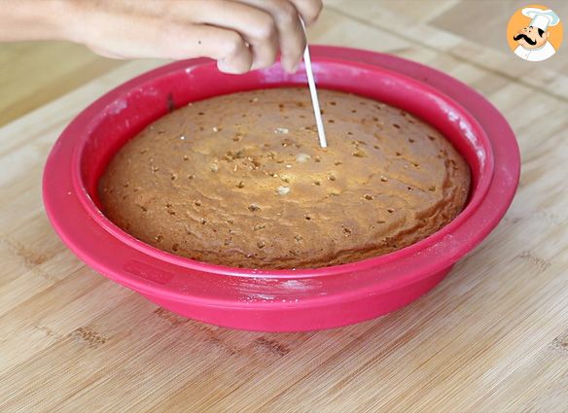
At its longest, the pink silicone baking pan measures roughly 28 centimeters.
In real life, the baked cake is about 23 centimeters long.
